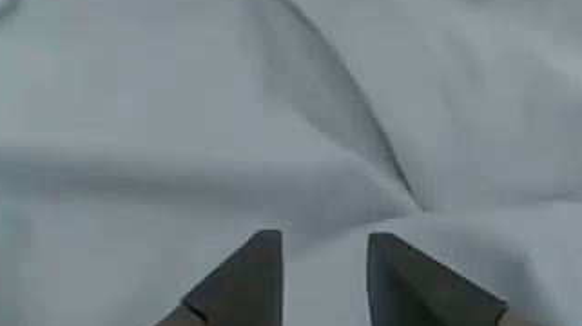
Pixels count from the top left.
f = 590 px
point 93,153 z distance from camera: 21.1 centimetres
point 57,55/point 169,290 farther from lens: point 57,55
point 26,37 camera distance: 23.5 centimetres
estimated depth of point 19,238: 20.1 centimetres
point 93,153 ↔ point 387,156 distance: 11.6 centimetres
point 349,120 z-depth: 24.7 centimetres
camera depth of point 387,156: 24.2 centimetres
